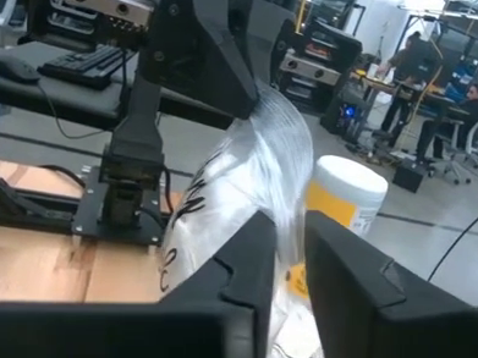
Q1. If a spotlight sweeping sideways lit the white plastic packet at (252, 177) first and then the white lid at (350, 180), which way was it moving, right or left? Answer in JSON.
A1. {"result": "right"}

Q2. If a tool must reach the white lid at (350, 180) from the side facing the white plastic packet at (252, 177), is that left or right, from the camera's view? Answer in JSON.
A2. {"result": "left"}

